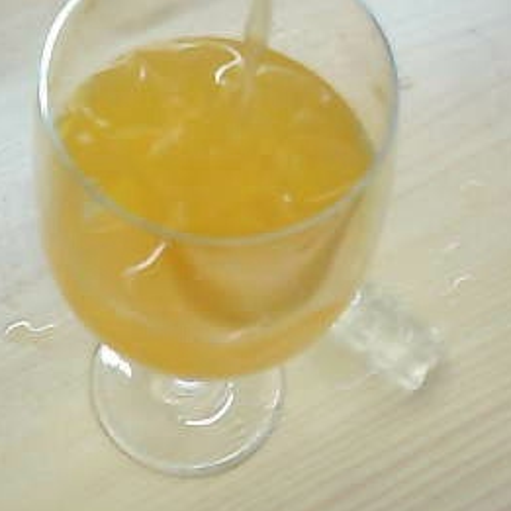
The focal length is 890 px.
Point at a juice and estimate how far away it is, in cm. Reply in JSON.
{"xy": [161, 245], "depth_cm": 16.2}
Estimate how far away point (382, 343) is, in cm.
34.7
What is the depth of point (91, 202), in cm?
16.3
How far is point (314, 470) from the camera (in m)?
0.33
